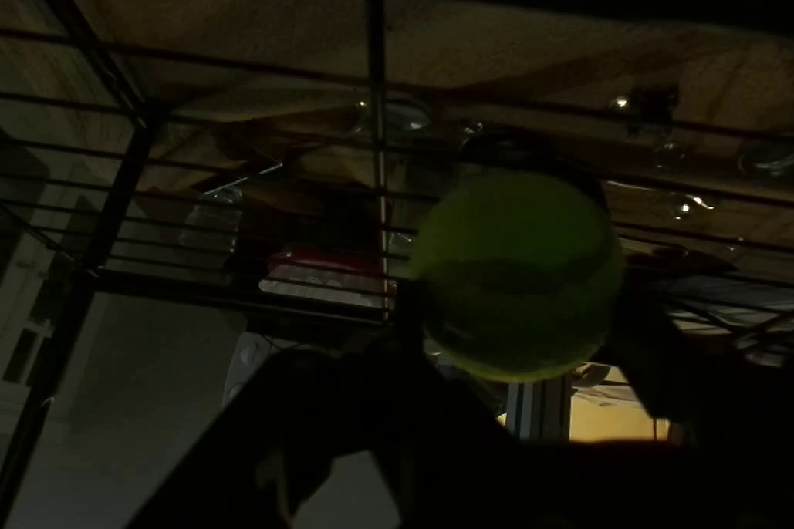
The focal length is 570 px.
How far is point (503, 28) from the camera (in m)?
0.288
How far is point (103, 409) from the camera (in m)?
2.528
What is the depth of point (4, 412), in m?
2.080
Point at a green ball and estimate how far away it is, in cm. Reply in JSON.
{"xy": [519, 274], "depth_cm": 15.1}
